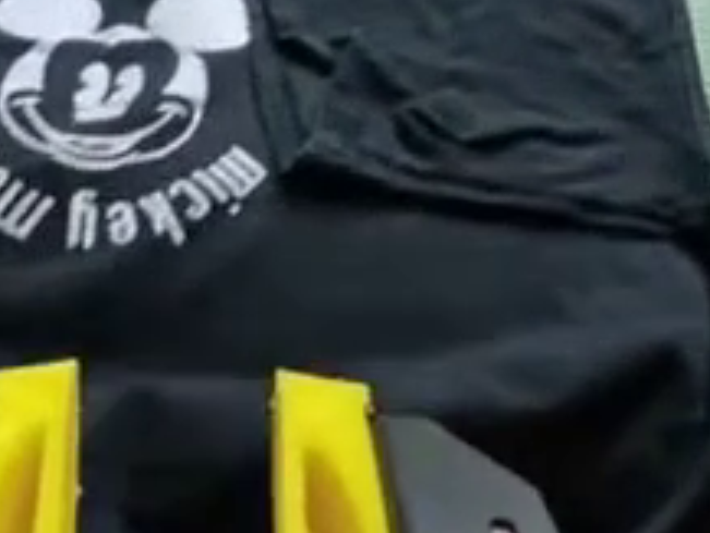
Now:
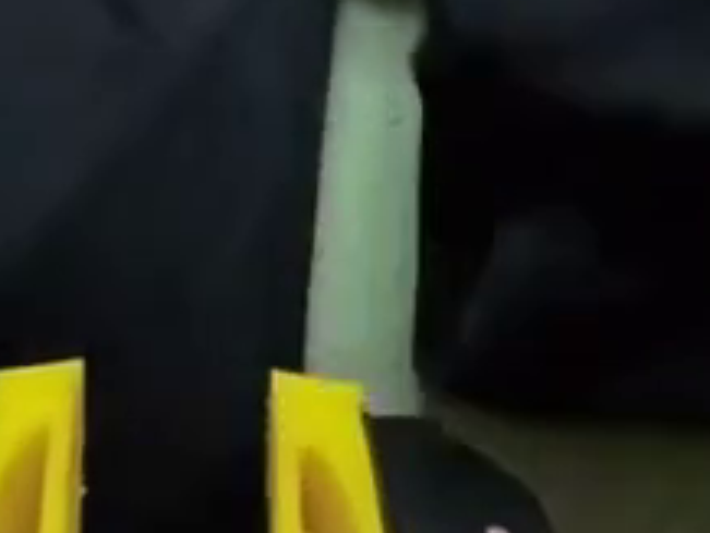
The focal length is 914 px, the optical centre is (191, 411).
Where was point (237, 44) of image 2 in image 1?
[644, 207]
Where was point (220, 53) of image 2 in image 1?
[634, 211]
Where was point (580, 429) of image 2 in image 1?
out of view
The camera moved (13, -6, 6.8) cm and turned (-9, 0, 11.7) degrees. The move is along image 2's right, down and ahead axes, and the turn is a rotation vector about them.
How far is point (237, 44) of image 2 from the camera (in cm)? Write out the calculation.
In image 1: (644, 207)
Lens distortion: too large to triangulate
Depth ≈ 21.9 cm
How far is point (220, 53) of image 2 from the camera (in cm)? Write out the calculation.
In image 1: (634, 211)
Lens distortion: too large to triangulate
Depth ≈ 21.8 cm
